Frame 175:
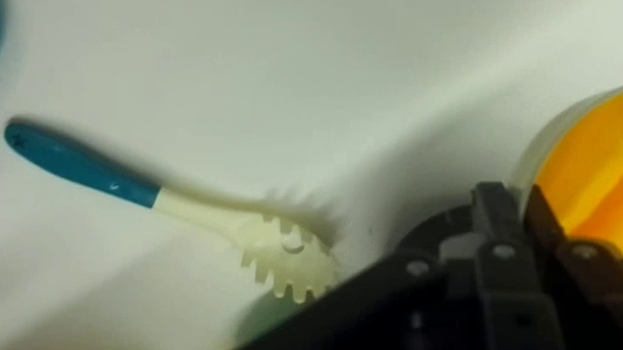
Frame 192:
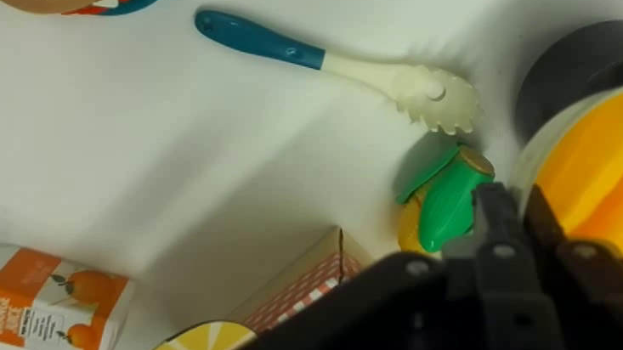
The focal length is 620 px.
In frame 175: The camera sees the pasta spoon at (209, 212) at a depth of 31.6 cm.
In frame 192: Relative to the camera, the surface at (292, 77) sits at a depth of 36.7 cm.
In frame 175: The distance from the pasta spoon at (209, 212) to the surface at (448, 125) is 12.4 cm.
